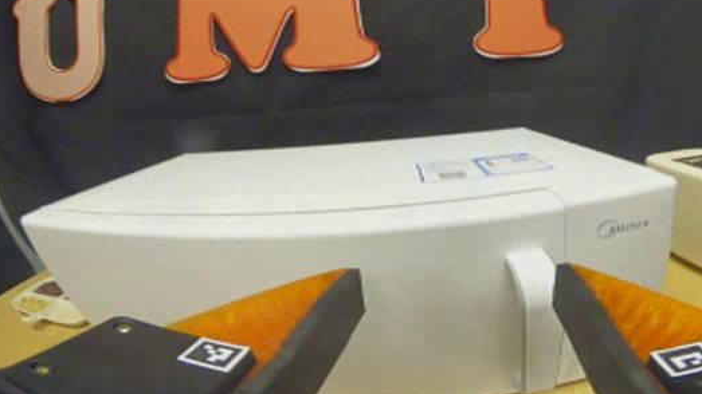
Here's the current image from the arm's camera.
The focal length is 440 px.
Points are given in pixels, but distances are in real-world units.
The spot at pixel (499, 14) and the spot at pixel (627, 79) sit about 30.2 centimetres from each other.
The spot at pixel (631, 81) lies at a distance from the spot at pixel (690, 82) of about 16.4 centimetres.
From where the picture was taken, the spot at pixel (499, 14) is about 61.5 centimetres away.
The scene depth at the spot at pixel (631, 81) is 66.0 centimetres.
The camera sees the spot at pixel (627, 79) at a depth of 65.9 centimetres.
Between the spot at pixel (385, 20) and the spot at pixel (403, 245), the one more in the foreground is the spot at pixel (403, 245).
